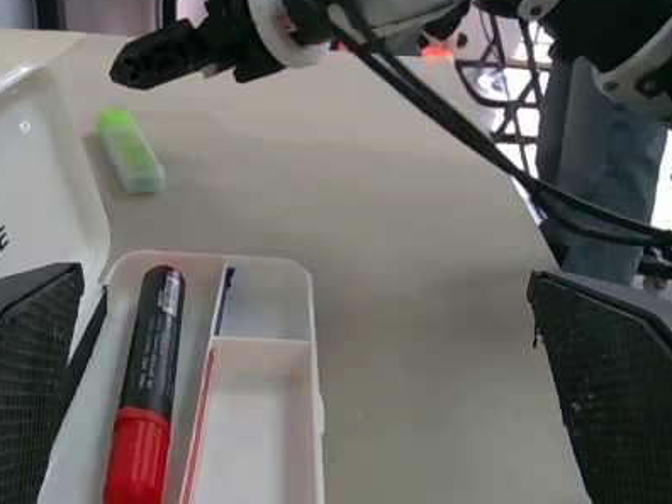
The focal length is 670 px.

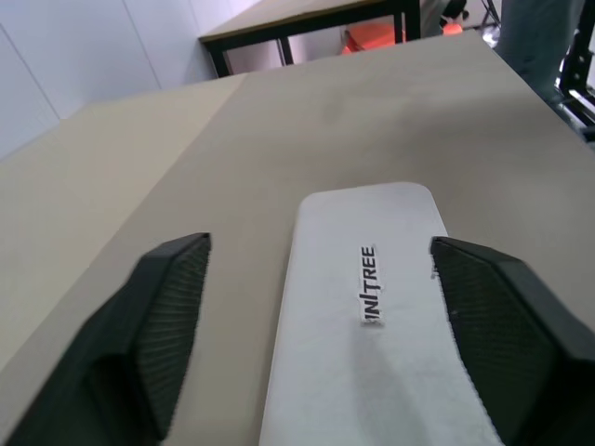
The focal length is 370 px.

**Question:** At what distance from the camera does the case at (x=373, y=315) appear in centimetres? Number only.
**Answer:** 17.1

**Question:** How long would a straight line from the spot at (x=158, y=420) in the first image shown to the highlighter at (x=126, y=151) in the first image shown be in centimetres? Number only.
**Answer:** 21.8

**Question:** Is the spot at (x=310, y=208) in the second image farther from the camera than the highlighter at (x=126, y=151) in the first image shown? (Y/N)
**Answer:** N.

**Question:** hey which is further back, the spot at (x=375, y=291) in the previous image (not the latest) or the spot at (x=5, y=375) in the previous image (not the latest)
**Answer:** spot at (x=375, y=291) in the previous image (not the latest)

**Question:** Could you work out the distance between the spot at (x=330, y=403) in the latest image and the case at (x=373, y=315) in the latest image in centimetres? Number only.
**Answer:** 4.6

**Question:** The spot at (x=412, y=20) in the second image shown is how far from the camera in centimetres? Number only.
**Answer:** 96.9

